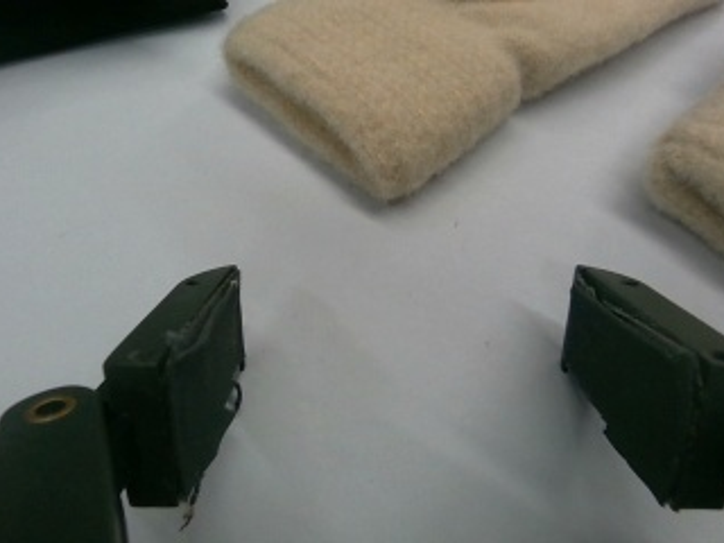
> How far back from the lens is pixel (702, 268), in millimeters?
About 118 mm.
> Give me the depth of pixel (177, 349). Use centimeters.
6.6 cm from the camera.
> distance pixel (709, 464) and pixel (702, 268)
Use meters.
Close to 0.070 m.
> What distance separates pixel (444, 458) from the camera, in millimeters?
Roughly 98 mm.
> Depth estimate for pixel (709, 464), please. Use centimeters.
That's 6.4 cm.
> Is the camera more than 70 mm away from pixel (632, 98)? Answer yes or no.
Yes.
